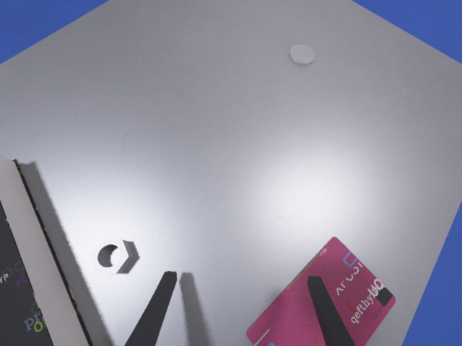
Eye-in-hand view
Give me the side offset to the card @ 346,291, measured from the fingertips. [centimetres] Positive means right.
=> +6.7
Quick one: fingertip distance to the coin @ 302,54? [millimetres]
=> 201
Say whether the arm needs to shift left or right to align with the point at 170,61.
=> left
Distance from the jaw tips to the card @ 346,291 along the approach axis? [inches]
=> 0.7
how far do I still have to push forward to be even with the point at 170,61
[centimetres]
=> 11.7
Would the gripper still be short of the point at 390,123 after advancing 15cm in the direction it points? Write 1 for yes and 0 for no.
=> 0
